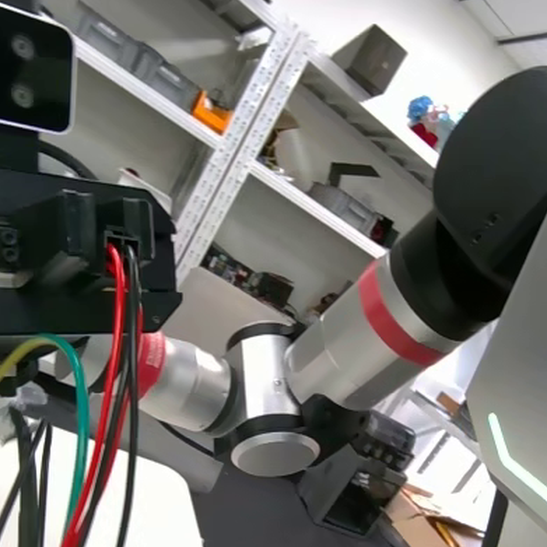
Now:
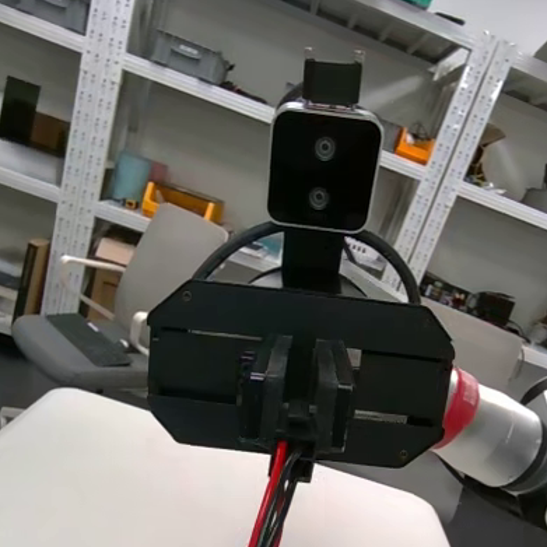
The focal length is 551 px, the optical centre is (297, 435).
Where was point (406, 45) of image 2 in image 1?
[214, 4]
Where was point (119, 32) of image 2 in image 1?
out of view
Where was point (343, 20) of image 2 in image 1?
out of view
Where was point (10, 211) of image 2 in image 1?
out of view
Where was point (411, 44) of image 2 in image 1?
[219, 5]
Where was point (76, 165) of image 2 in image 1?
out of view
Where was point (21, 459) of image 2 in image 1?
out of view
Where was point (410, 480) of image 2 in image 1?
[176, 451]
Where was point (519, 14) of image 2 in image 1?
[321, 12]
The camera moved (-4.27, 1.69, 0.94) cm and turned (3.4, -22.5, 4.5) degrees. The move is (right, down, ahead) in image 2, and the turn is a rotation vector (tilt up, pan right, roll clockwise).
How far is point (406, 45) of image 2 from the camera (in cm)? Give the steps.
Match in image 1: (214, 4)
Lens distortion: too large to triangulate
Depth by eye ≈ 224.1 cm
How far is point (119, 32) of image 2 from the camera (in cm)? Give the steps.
Match in image 1: out of view, so can't triangulate
Depth by eye ≈ 209.8 cm
